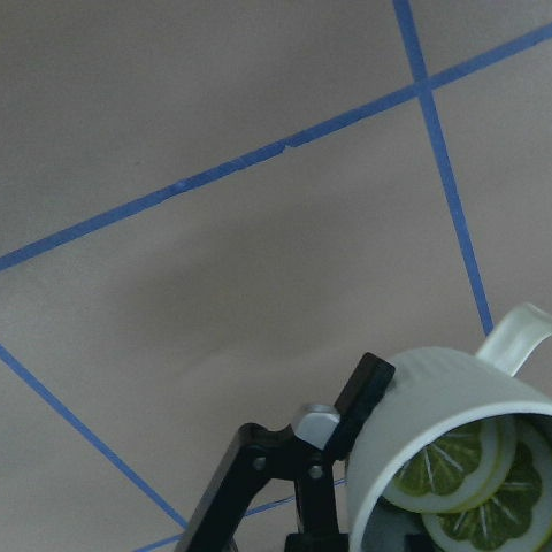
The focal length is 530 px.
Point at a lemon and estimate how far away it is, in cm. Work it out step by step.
Pixel: (460, 468)
Edges: (392, 503), (515, 441)
Size in pixels = sqrt((515 - 392)**2 + (503 - 441)**2) = 138 px
True size ~ 5.7 cm
Distance from the camera = focal length * true size / size in pixels = 530 * 5.7 / 138 = 21.9 cm
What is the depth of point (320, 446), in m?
0.207
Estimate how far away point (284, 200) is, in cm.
40.7
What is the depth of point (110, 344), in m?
0.463
